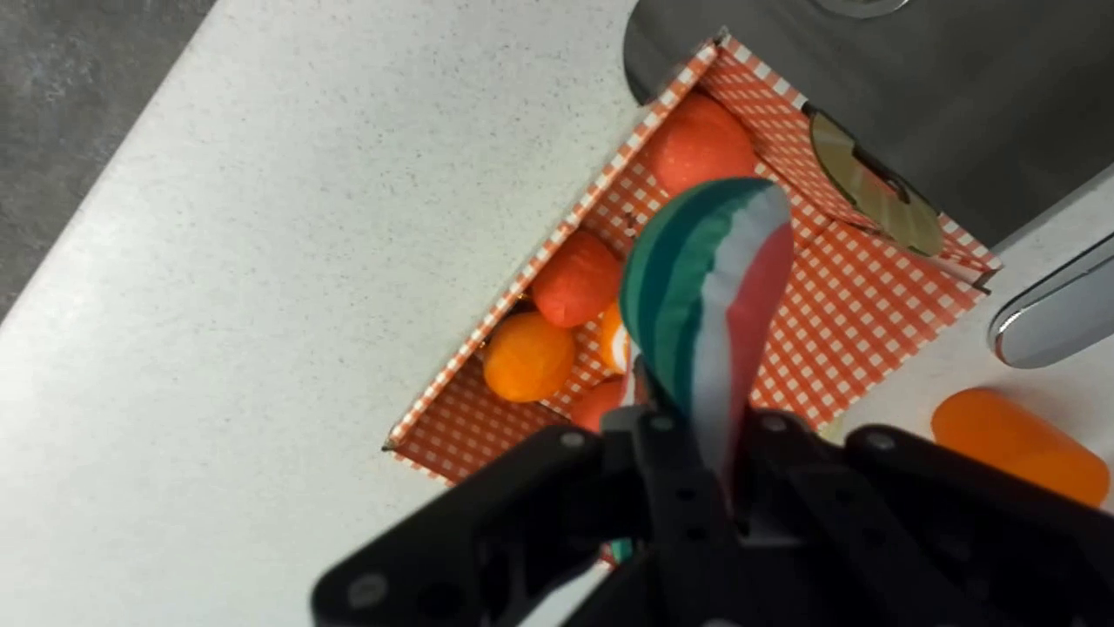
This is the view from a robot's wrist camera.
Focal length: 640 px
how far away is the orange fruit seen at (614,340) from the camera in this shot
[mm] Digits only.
370
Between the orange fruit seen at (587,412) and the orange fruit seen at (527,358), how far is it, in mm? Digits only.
60
